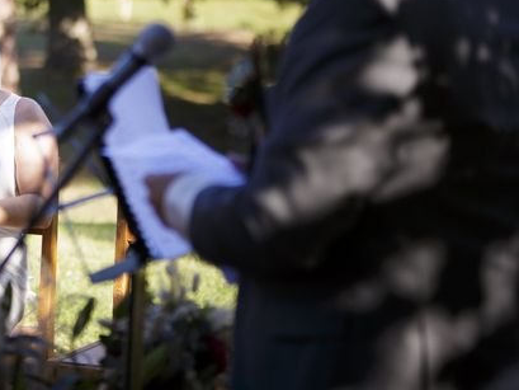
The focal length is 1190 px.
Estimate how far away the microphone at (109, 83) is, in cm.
244.3
